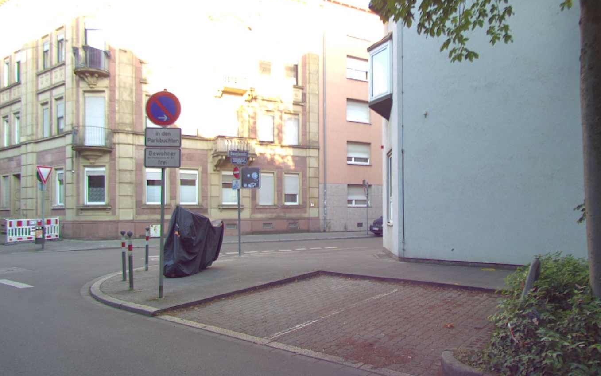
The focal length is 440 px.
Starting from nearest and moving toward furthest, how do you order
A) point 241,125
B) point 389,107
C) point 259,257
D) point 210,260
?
point 210,260, point 389,107, point 259,257, point 241,125

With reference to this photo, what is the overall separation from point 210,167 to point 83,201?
6.34 m

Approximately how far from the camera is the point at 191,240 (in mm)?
9838

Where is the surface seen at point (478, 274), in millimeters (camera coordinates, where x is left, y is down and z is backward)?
(-3683, 1732, -8991)

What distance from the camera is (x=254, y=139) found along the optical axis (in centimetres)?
2538

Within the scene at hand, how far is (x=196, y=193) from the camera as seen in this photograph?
23.8 meters

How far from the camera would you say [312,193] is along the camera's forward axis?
27.0 meters

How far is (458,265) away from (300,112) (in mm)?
18345

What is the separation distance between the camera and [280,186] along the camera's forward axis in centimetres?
2608

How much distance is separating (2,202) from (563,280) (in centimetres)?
3106

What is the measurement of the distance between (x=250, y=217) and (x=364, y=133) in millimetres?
9712

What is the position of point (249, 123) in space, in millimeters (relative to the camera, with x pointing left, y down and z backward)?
(2862, -3499, -25163)

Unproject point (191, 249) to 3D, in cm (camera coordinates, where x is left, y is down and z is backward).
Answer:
(243, 134, -994)

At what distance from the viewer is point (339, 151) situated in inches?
1109

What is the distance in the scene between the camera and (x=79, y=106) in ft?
71.4

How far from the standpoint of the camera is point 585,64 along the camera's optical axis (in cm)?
379

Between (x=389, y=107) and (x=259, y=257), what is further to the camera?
(x=259, y=257)

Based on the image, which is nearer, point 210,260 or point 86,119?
point 210,260

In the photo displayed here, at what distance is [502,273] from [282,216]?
17.8 meters

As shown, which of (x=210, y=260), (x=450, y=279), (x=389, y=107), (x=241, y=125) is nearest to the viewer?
(x=450, y=279)

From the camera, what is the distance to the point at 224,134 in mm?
24587

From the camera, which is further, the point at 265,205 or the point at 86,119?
the point at 265,205

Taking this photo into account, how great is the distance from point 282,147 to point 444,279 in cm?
1869
